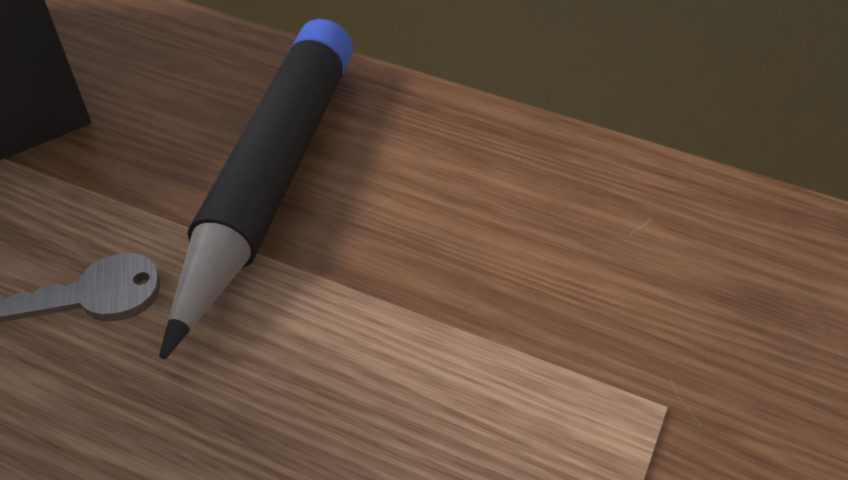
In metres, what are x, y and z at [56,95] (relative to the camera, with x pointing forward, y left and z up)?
(0.239, 0.103, 0.040)

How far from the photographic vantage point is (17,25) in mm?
220

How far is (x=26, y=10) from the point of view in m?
0.220

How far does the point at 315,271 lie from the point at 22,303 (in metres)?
0.070

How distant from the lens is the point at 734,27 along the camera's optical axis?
1.396 metres

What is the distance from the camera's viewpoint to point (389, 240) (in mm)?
220

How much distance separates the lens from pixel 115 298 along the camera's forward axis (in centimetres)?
20.3

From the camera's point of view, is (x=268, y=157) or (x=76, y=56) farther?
(x=76, y=56)

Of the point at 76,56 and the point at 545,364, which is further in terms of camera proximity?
the point at 76,56

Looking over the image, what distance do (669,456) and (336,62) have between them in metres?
0.143

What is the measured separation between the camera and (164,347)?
0.185m

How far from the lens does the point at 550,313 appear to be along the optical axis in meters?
0.204

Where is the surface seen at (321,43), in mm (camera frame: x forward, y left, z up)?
(249, 30, 57)

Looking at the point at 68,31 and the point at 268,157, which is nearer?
the point at 268,157

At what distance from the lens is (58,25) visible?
288 mm

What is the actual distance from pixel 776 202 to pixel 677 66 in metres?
1.167
